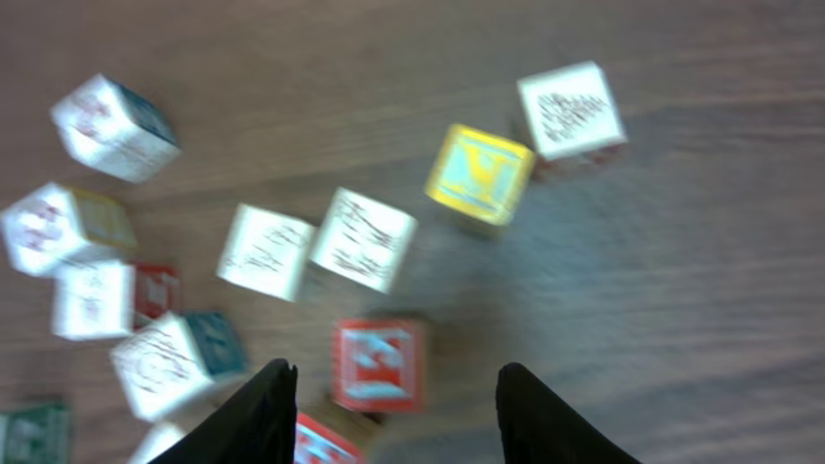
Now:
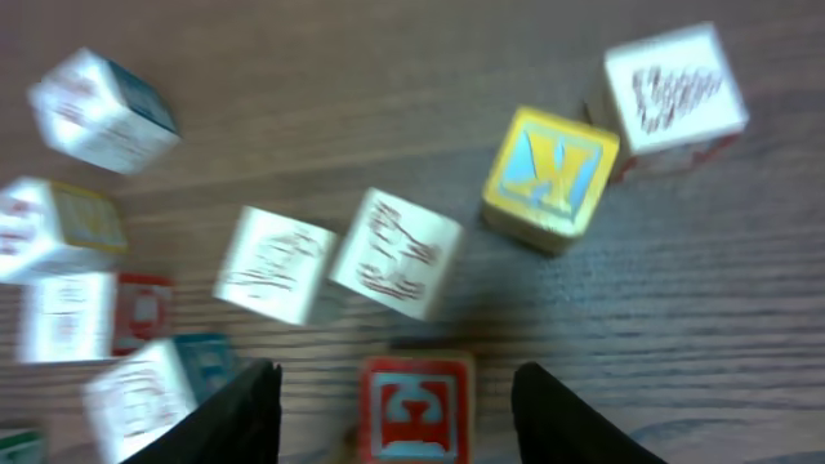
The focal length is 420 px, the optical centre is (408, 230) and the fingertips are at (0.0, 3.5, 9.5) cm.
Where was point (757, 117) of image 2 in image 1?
[644, 129]
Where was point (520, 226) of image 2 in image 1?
[460, 217]
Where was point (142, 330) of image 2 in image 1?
[156, 309]
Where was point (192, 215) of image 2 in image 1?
[194, 214]
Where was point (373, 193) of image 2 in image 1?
[341, 192]
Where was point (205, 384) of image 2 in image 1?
[212, 352]
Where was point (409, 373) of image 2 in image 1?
[375, 334]
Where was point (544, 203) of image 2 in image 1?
[476, 199]
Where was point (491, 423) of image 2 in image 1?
[444, 375]
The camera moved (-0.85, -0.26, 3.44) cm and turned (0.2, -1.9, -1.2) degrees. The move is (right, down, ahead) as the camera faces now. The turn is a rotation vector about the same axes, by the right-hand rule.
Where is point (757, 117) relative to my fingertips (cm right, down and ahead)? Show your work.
In image 1: (644, 129)
Lens distortion: small
Without the rotation = (644, 129) rotated by (-0.2, 1.9, 1.2) degrees = (665, 134)
Disparity in x = 665 - 757 = -92 px
Pixels from centre = 665 - 408 = 257 px
Depth = (focal length · move right - pixels from centre · move ahead) / disparity = (420 · (-0.85) - 257 · 3.44) / (-92) = (-357 - 884.08) / (-92) = -1241.08 / (-92) = 13.5 cm
Right of the camera ≈ 11.4 cm
Down from the camera ≈ -3.7 cm
From the fingertips = (right, down, depth) - fingertips = (11.4, -3.7, 13.5) - (0.0, 3.5, 9.5) = (11.4, -7.2, 4.0) cm
If I closed now, would that point be between the fingertips? no
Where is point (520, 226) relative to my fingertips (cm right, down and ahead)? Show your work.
In image 1: (460, 217)
Lens distortion: small
Without the rotation = (460, 217) rotated by (-0.2, 1.9, 1.2) degrees = (474, 220)
Disparity in x = 474 - 520 = -46 px
Pixels from centre = 474 - 408 = 66 px
Depth = (focal length · move right - pixels from centre · move ahead) / disparity = (420 · (-0.85) - 66 · 3.44) / (-46) = (-357 - 227.04) / (-46) = -584.04 / (-46) = 12.7 cm
Right of the camera = (x - centre x) · depth / focal length = (520 - 408) · 12.7 / 420 = 3.4 cm
Down from the camera = (y - centre y) · depth / focal length = (226 - 230) · 12.7 / 420 = -0.1 cm
From the fingertips = (right, down, depth) - fingertips = (3.4, -0.1, 12.7) - (0.0, 3.5, 9.5) = (3.4, -3.6, 3.2) cm
If I closed now, would that point be between the fingertips? no
